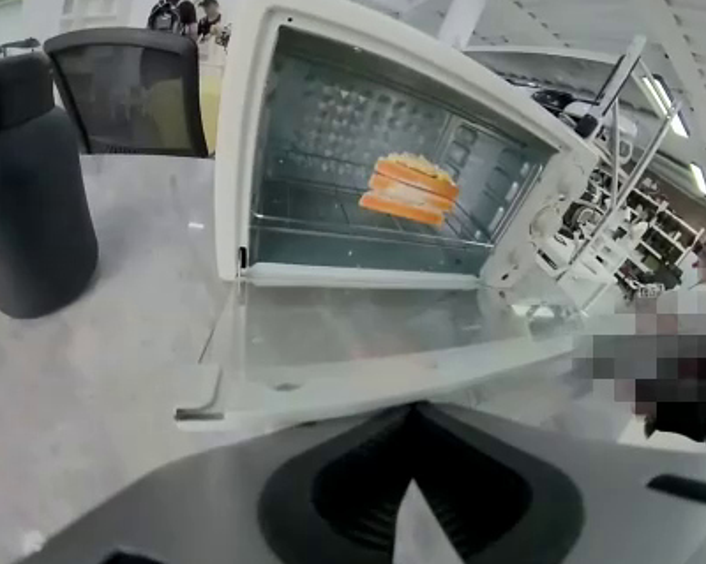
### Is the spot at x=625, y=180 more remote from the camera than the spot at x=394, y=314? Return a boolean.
True

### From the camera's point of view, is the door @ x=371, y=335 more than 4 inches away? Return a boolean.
True

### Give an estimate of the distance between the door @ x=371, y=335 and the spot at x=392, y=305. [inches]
~2.3 inches.

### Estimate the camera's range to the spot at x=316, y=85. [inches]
~7.8 inches.

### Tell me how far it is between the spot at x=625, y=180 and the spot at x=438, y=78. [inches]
~70.5 inches.

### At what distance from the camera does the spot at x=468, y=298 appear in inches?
~14.4 inches.

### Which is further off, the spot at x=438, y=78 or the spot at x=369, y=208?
The spot at x=369, y=208.

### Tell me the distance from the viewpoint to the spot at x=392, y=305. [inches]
~12.6 inches.

